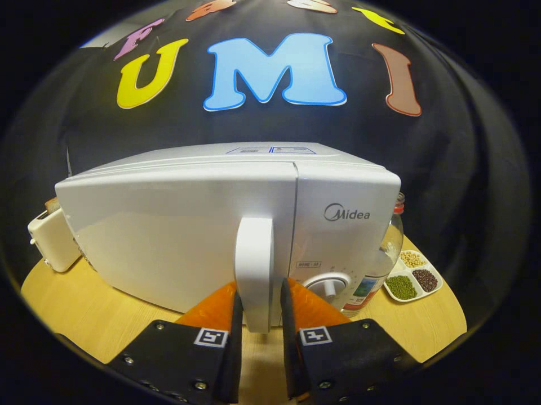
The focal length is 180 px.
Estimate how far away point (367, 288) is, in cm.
16.5
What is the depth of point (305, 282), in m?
0.131
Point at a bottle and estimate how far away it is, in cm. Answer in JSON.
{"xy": [392, 242], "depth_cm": 14.4}
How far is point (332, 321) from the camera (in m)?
0.076
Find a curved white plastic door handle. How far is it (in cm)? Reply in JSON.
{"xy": [252, 253], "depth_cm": 9.5}
